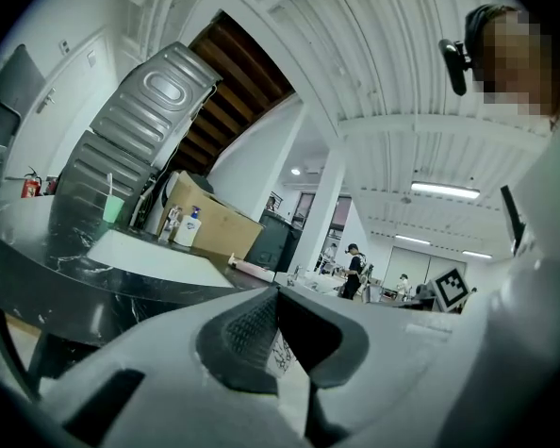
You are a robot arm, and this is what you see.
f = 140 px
Depth-wise, of the spot at (152, 215) and the spot at (202, 152), the nearer is the spot at (152, 215).
The distance between the lens and the spot at (345, 229) is 4.3 metres.
The spot at (223, 248) sits 0.8 metres from the camera.
Of the spot at (200, 141) and the spot at (314, 311), the one sitting further away is the spot at (200, 141).
